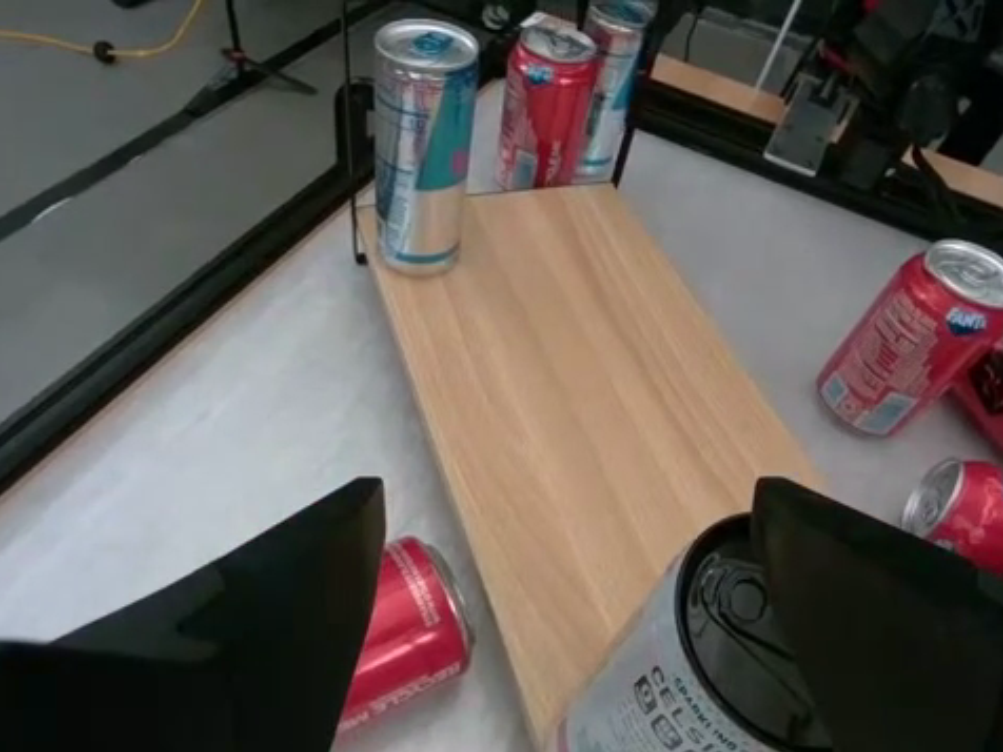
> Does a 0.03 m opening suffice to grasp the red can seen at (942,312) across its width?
no
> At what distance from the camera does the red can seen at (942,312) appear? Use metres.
around 0.369 m
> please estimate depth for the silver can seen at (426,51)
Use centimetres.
around 33.4 cm
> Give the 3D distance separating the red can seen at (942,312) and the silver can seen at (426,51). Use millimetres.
around 307 mm
